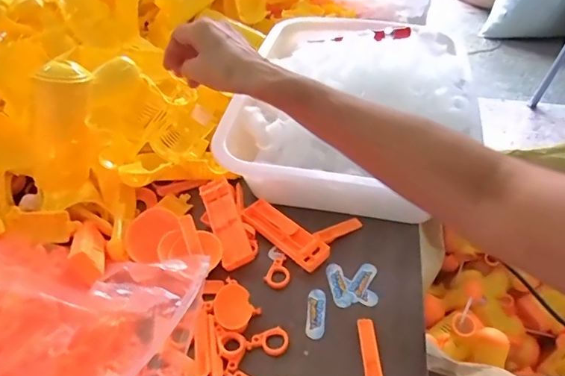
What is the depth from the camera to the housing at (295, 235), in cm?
51.3
